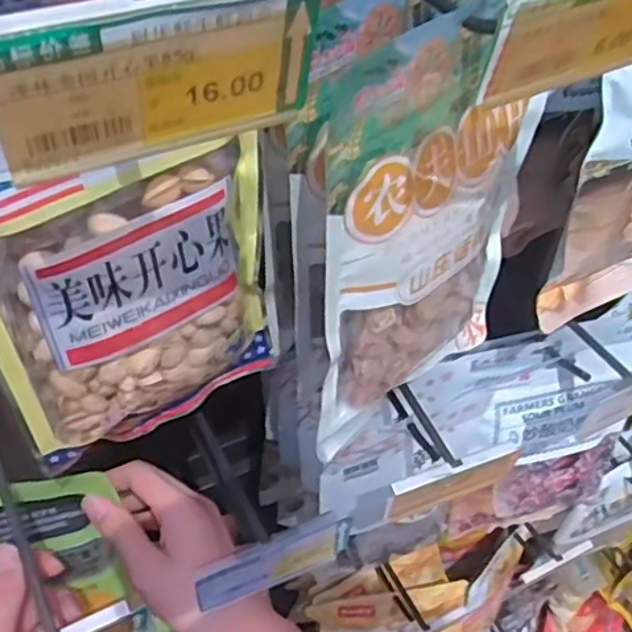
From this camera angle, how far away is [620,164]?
0.392 metres

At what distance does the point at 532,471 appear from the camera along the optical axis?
59.6 centimetres

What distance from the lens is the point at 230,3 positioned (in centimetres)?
18.4

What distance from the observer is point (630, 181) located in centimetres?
40.3

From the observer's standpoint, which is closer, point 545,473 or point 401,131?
point 401,131

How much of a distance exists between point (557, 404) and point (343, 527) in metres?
0.242

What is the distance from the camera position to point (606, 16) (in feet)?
0.804

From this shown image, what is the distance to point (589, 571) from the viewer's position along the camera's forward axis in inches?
40.14

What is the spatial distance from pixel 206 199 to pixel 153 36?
15.0 centimetres

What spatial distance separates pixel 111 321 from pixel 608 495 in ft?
2.204

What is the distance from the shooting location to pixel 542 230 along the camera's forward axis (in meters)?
0.489

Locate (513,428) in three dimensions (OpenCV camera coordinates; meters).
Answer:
(0.154, 0.087, 0.563)

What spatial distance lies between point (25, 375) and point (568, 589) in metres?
0.979

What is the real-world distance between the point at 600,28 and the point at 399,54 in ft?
0.231

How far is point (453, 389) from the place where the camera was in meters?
0.542

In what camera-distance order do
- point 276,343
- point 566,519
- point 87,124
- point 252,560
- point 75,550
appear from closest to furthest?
point 87,124 < point 252,560 < point 276,343 < point 75,550 < point 566,519

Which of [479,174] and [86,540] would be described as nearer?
[479,174]

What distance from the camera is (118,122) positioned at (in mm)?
196

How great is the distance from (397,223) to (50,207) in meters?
0.139

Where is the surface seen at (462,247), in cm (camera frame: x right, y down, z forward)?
(7.4, -3.4, 37.7)

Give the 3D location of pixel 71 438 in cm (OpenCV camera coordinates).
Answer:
(-12.2, 6.2, 37.5)

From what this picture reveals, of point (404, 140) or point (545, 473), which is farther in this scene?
point (545, 473)

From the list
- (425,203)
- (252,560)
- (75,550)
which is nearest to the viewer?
(425,203)
